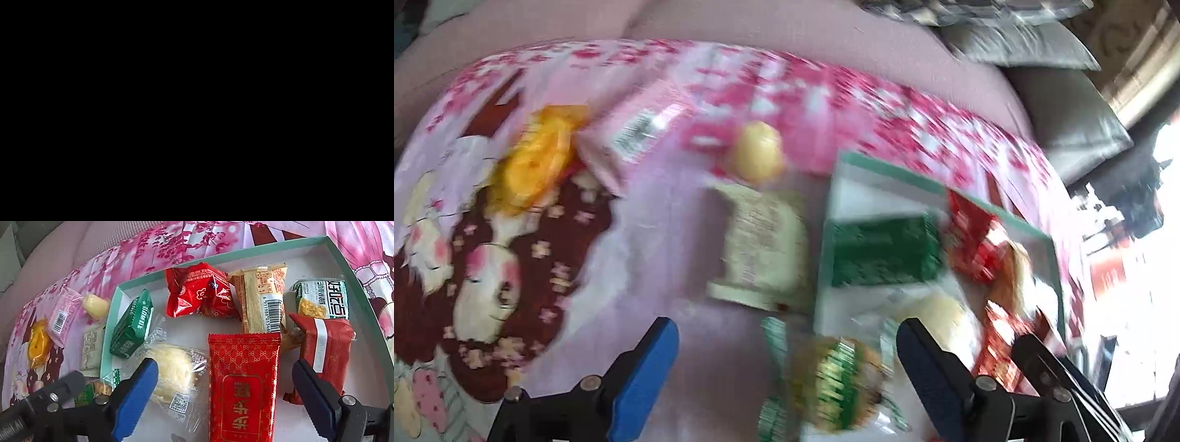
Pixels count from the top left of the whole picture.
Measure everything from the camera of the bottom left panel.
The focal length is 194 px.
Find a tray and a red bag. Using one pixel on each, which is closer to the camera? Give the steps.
Tray: at (314, 261), depth ≈ 22.0 cm
Red bag: at (199, 293), depth ≈ 18.1 cm
Comparison: 18.1 < 22.0
Closer to the camera: red bag
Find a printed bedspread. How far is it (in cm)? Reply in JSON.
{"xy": [361, 234], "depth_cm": 22.8}
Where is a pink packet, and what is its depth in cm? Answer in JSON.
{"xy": [63, 315], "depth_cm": 25.4}
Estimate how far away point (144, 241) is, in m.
0.326
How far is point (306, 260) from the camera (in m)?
0.223
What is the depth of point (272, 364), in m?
0.142
